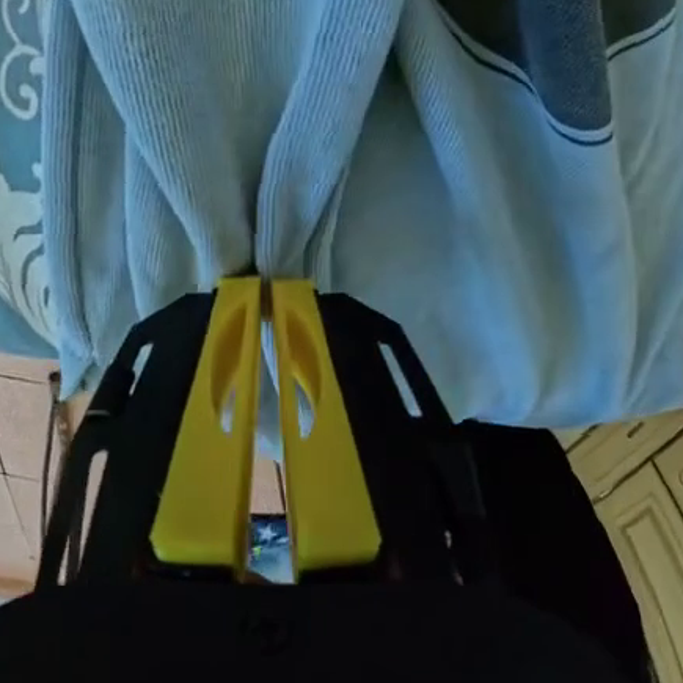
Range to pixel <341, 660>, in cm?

4.9 cm.

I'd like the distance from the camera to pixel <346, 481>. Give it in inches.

3.0 in.

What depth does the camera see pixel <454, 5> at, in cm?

12.2 cm.

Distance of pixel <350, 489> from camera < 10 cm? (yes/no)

Yes.

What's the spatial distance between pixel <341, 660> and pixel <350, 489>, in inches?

1.2 in.

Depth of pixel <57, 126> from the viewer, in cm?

10.5 cm.

